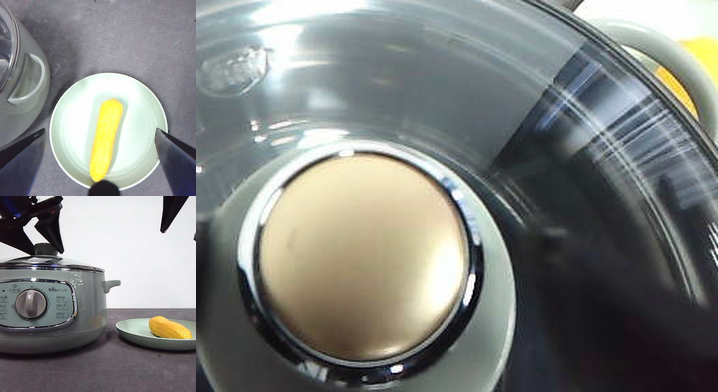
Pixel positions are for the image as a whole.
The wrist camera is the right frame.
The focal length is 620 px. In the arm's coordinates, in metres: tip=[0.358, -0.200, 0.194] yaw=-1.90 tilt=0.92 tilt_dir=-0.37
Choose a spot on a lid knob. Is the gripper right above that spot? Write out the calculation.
Lid knob: at (363, 262)
Spot straight below the gripper: (370, 234)
Offset right in the picture ≈ -0.002 m
Offset up in the picture ≈ -0.010 m
Picture right, in the arm's axes = (cos(yaw), sin(yaw)) = (cos(-1.90), sin(-1.90)) = (-0.323, -0.946)
Picture up, in the arm's axes = (-sin(yaw), cos(yaw)) = (0.946, -0.323)
Move = offset right × picture right + offset up × picture up = -0.002 × (-0.323, -0.946) + (-0.010) × (0.946, -0.323) = (-0.009, 0.005) m
New position = tip + move = (0.358, -0.200) + (-0.009, 0.005) = (0.349, -0.195) m
Length of the move = √((-0.009)² + 0.005²) = 0.010 m
Lined up (within 0.02 m)? 0.010 < 0.02, so yes
